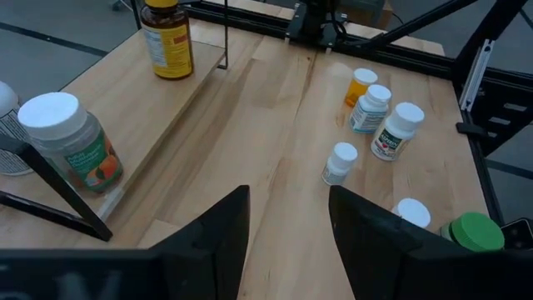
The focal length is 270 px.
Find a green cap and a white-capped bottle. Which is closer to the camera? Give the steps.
Green cap: at (478, 234), depth ~ 29.1 cm
White-capped bottle: at (369, 112), depth ~ 46.9 cm
Compare the depths: 29.1 < 46.9
Closer to the camera: green cap
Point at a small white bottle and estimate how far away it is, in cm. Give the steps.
Position in the image: (341, 159)
Edge pixels: (328, 158), (349, 169)
Size in the image = sqrt((349 - 328)**2 + (169 - 158)**2) = 24 px
True size ~ 3.4 cm
Distance = focal length * true size / size in the image = 270 * 3.4 / 24 = 38.2 cm
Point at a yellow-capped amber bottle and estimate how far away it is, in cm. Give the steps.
Position in the image: (163, 17)
Edge pixels: (147, 41), (189, 36)
Size in the image = sqrt((189 - 147)**2 + (41 - 36)**2) = 42 px
True size ~ 6.6 cm
Distance = focal length * true size / size in the image = 270 * 6.6 / 42 = 42.4 cm
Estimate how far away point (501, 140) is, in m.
0.741
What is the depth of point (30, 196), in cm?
31.8
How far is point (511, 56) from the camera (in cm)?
208.4
